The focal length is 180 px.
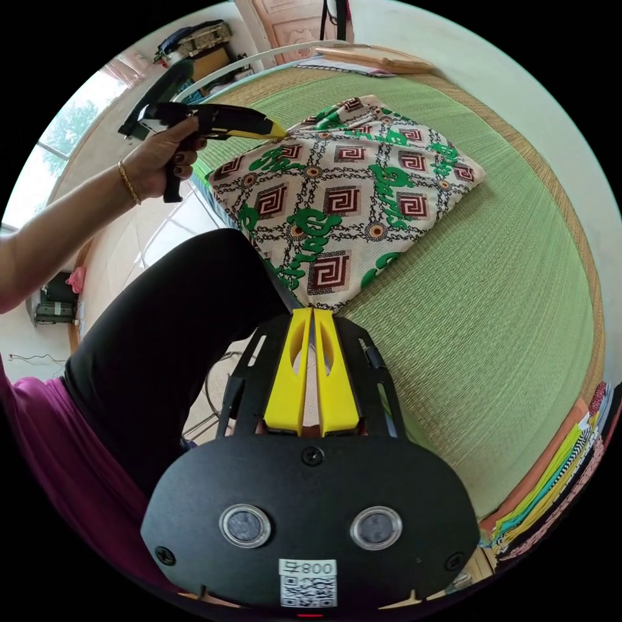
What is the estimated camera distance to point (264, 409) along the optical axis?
6.2 cm

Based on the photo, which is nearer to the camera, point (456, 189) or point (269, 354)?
point (269, 354)

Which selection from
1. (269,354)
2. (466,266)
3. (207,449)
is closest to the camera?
(207,449)

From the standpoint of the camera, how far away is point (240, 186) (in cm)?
25.5

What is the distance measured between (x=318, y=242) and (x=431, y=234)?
171 mm

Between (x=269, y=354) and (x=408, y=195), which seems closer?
(x=269, y=354)

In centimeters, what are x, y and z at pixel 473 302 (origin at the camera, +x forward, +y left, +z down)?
(19.6, -22.2, -1.8)

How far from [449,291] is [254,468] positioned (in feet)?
0.90

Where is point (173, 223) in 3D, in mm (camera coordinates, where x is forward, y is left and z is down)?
(1132, 1180, -768)

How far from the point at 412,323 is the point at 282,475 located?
0.747ft

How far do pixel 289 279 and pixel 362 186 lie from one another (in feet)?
0.60

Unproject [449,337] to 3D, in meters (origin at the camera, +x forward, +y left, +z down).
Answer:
(0.204, -0.181, 0.029)

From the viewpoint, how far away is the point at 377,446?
0.05 meters

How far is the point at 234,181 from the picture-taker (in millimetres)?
257

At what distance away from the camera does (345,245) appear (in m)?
0.23

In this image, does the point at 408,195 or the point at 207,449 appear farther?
the point at 408,195

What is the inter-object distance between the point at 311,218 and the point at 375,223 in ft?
0.30

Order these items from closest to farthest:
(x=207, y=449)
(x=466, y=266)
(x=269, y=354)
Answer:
(x=207, y=449) < (x=269, y=354) < (x=466, y=266)

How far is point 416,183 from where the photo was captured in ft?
0.72

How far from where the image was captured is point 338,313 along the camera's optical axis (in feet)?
0.76

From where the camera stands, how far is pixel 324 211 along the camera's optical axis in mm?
237

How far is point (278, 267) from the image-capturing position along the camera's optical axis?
24.7 centimetres

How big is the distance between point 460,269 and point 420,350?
133 millimetres
